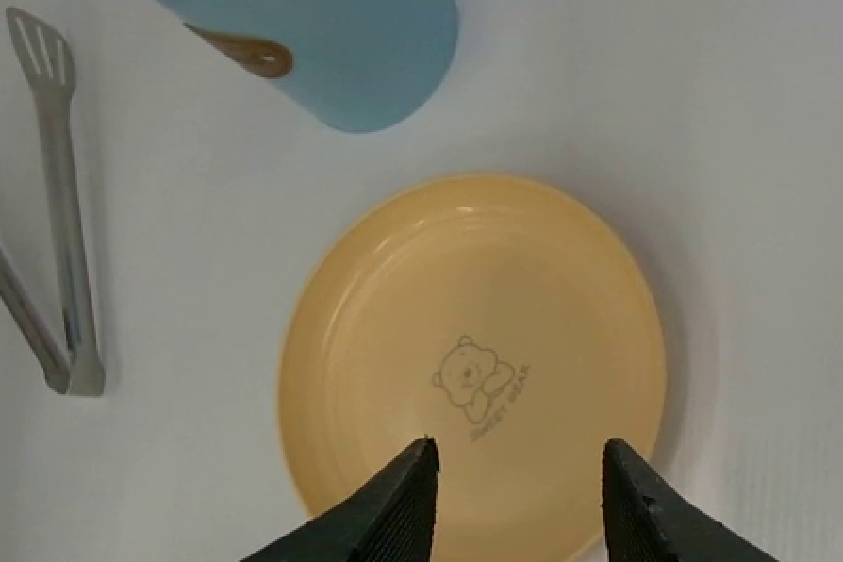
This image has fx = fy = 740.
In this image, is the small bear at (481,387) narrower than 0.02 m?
no
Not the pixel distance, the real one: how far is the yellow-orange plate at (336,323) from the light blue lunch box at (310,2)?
0.153 m
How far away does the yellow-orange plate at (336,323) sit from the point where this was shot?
0.386 m
